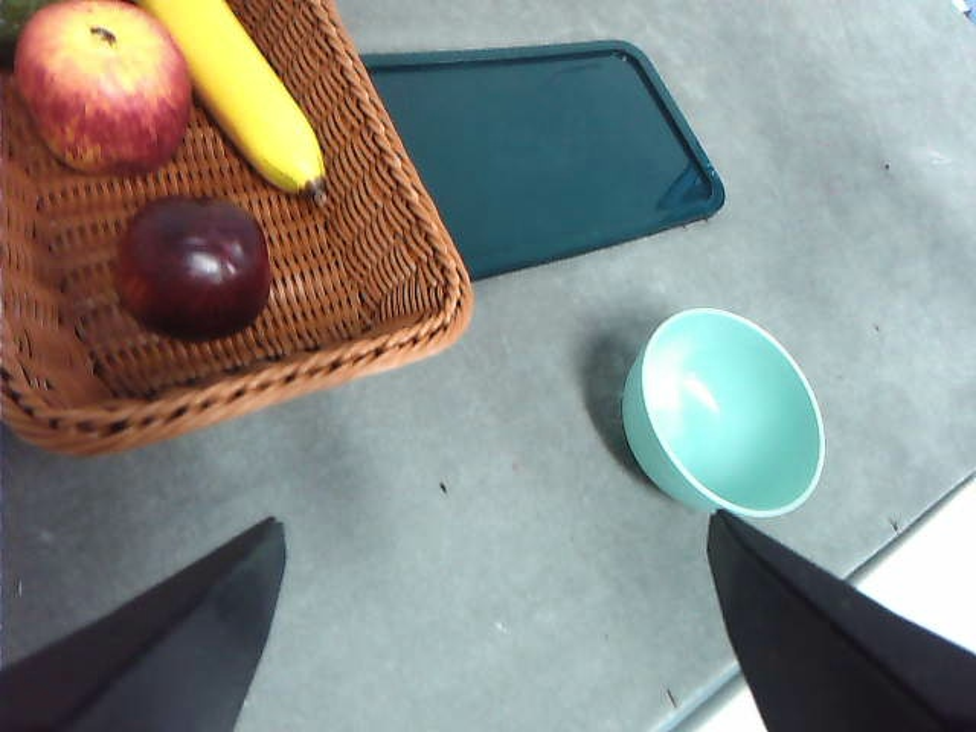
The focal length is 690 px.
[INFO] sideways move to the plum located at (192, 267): Left 12.4 cm
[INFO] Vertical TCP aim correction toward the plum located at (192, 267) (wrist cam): Up
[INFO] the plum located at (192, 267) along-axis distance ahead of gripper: 16.9 cm
